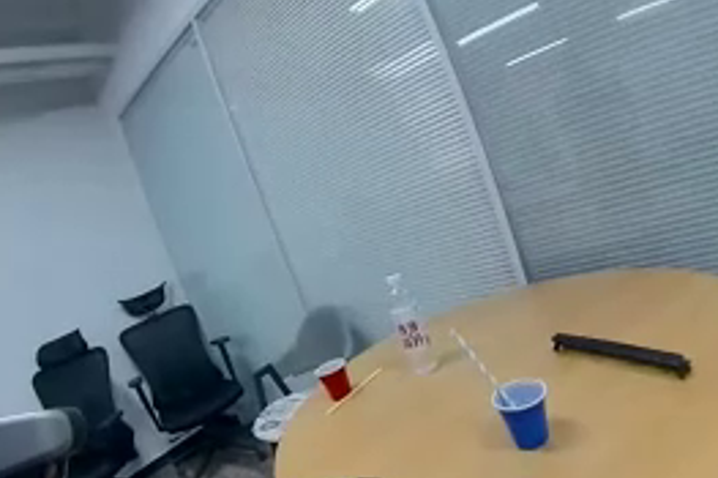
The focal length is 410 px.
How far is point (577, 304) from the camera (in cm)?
92.4
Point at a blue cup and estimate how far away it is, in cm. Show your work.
Location: (517, 400)
Edges: (519, 380), (524, 448)
Span in pixels = sqrt((524 - 519)**2 + (448 - 380)**2) = 68 px
Real span ~ 9.3 cm
Distance from the camera = focal length * real span / span in pixels = 410 * 9.3 / 68 = 56.1 cm
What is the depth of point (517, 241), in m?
1.34
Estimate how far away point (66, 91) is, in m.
2.40
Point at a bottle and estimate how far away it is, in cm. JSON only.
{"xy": [413, 334], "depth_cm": 87.3}
